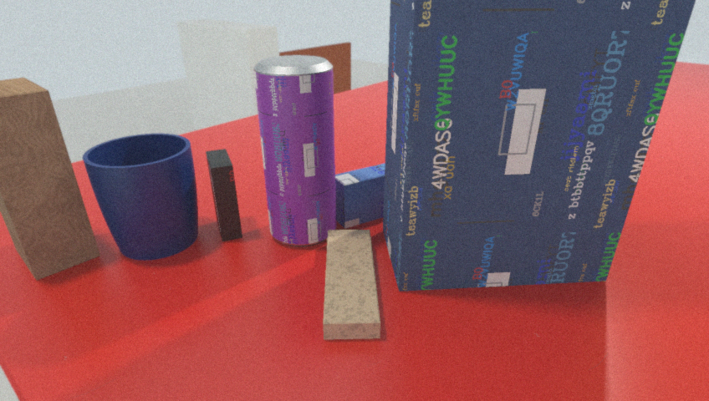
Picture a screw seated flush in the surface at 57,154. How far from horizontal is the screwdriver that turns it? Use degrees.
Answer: 0
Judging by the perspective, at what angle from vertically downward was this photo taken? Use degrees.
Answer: 63
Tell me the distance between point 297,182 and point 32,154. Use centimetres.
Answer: 16.5
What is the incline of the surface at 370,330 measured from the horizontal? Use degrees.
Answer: 90
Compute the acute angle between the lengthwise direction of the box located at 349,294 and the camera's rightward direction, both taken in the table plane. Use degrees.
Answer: 88
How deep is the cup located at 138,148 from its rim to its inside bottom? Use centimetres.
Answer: 7.2
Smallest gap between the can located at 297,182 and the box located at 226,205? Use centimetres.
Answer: 2.2
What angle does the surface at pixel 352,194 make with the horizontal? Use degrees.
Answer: 90
